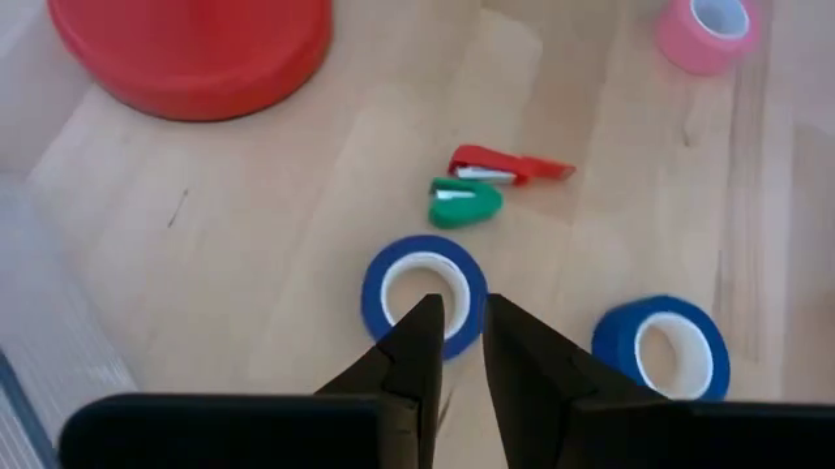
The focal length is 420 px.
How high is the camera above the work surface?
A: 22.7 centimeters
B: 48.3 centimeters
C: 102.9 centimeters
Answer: A
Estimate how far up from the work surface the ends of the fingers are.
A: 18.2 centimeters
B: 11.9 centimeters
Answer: B
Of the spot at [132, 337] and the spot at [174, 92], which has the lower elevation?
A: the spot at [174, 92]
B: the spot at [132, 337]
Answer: B
